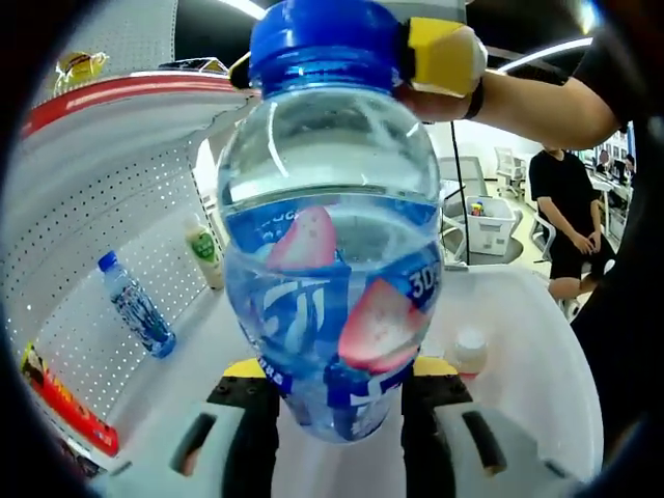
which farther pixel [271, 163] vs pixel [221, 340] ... Pixel [221, 340]
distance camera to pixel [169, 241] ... 39.2 cm
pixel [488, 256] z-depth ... 101.8 cm
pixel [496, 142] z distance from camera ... 304.1 cm
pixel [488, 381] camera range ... 21.8 cm
